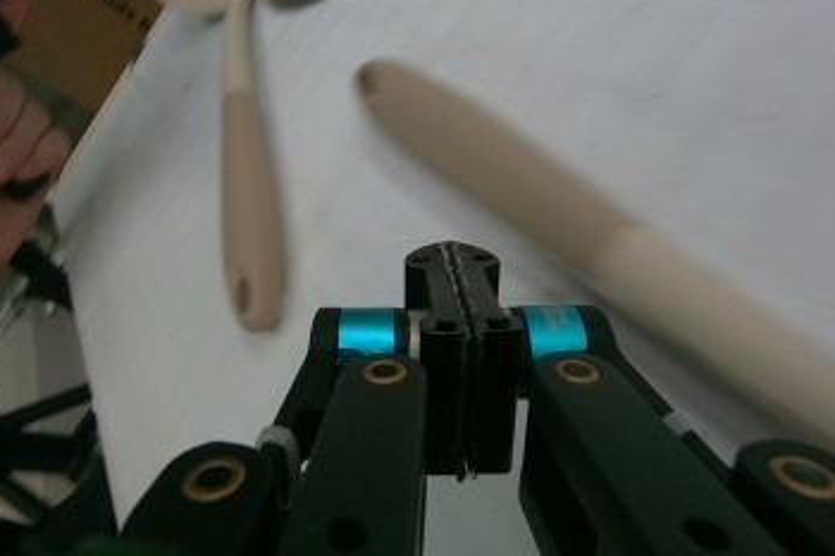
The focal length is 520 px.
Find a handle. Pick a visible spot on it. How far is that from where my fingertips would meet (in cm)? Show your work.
Where the fingertips would meet: at (434, 299), depth: about 11.2 cm
Handle: at (673, 294), depth: about 9.8 cm
Forward = object depth - fingertip depth = 9.8 - 11.2 = -1.4 cm
Right of the fingertips: about 4.4 cm
Down from the fingertips: about -0.2 cm
Distance = sqrt(forward^2 + right^2 + down^2) = sqrt((-1.4)^2 + 4.4^2 + (-0.2)^2) = 4.6 cm
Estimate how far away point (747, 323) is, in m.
0.091
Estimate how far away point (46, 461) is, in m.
1.209
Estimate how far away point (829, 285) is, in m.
0.092
